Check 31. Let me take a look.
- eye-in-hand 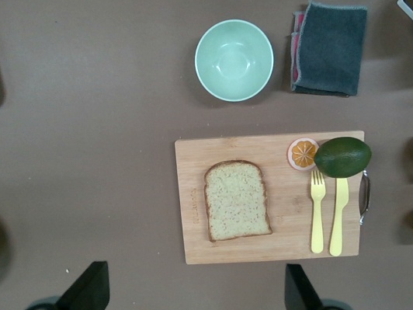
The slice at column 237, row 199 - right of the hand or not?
Yep
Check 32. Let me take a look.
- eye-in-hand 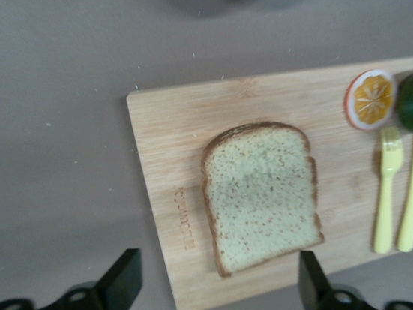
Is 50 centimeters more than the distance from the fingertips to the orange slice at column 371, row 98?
Yep
